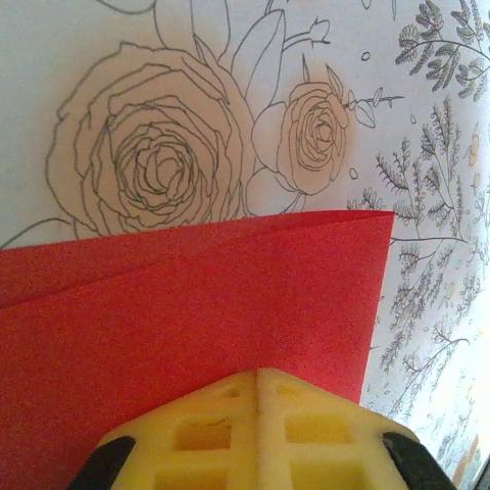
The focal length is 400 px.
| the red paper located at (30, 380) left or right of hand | Left |
